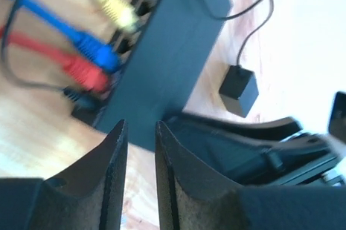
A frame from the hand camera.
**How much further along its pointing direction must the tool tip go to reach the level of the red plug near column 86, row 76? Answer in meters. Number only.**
0.034

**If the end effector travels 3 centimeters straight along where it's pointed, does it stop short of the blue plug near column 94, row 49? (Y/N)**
Y.

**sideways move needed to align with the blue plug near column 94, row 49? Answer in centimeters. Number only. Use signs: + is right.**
-2.7

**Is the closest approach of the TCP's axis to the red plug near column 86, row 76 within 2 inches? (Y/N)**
Y.

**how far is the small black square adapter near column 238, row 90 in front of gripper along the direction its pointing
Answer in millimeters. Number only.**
161

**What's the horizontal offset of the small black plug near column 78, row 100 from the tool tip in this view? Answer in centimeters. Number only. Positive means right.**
-3.7

